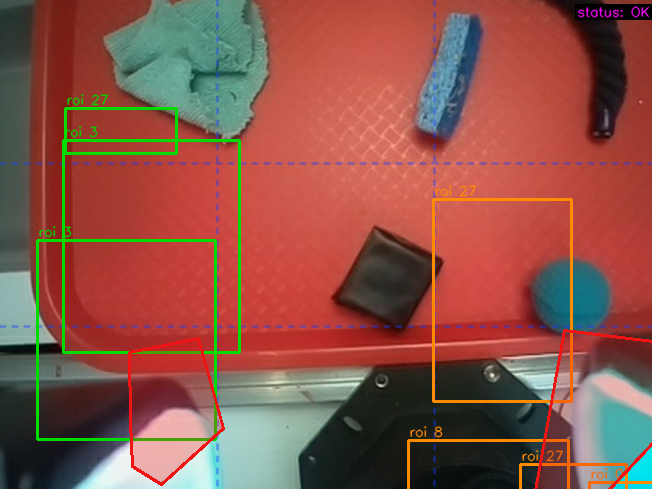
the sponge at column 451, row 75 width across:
2.2 cm.
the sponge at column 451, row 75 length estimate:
6.7 cm.
